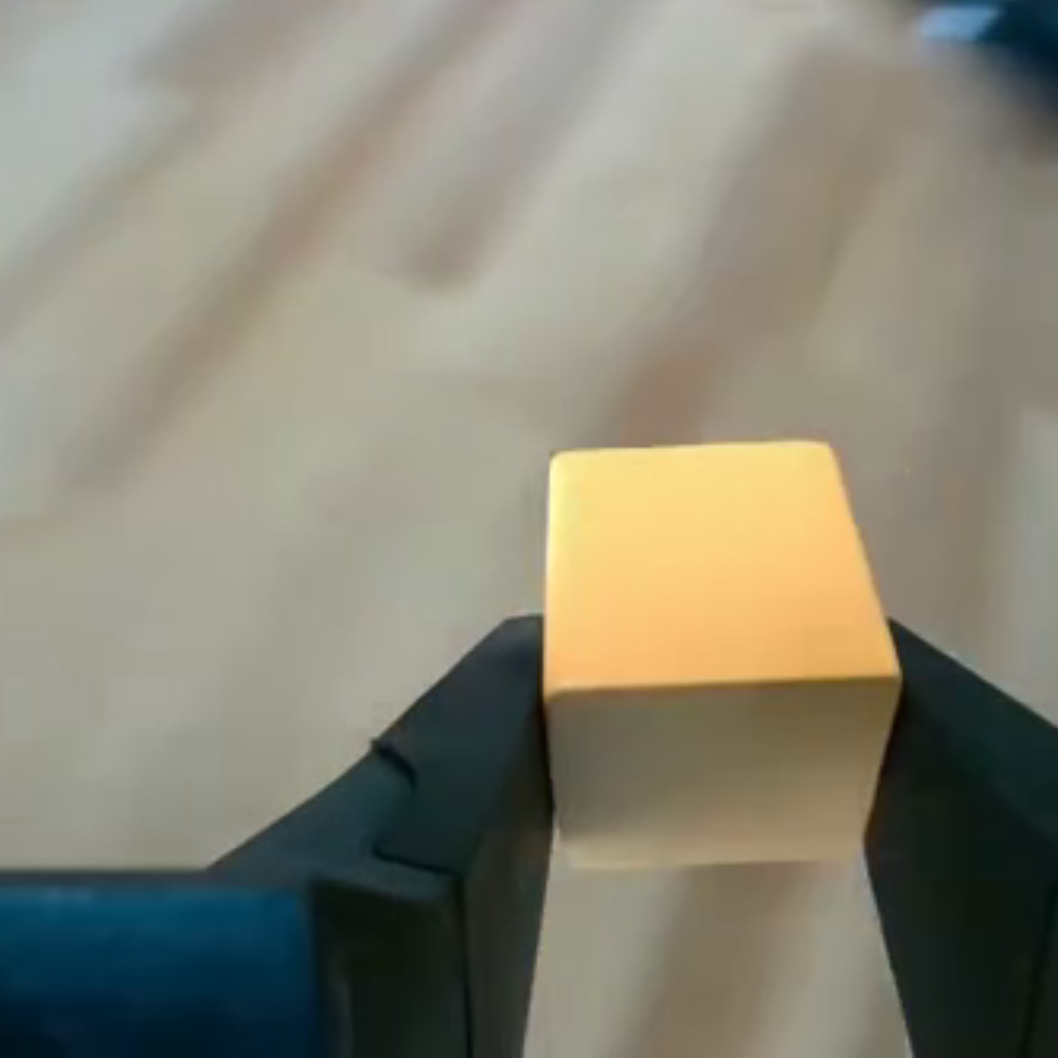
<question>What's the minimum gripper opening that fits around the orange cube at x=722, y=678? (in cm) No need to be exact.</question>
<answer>3 cm</answer>
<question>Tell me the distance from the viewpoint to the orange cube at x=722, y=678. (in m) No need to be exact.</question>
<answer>0.09 m</answer>
